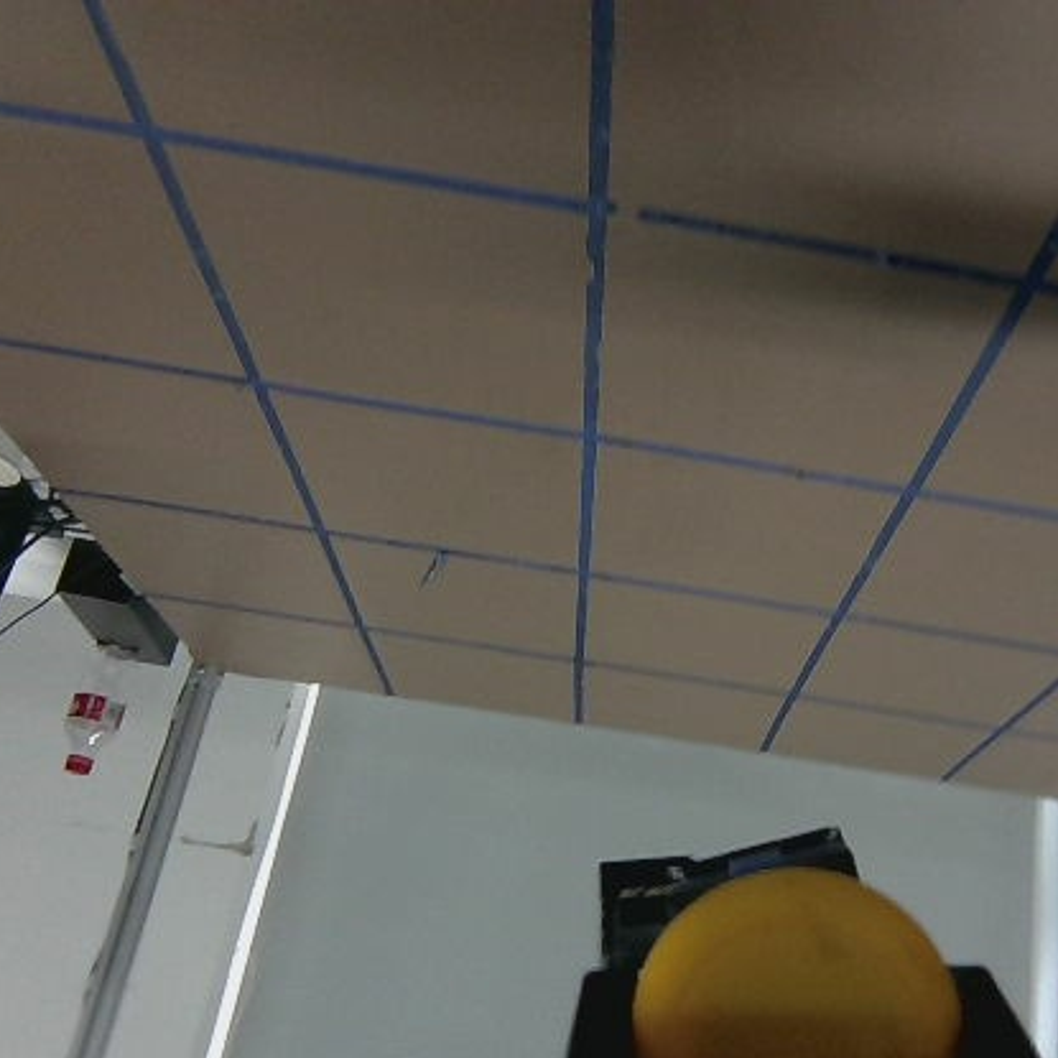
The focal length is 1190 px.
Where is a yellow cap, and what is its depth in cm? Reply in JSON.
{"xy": [799, 1005], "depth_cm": 13.6}
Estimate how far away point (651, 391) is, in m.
0.796
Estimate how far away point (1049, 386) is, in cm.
73.8
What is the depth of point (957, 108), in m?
0.548
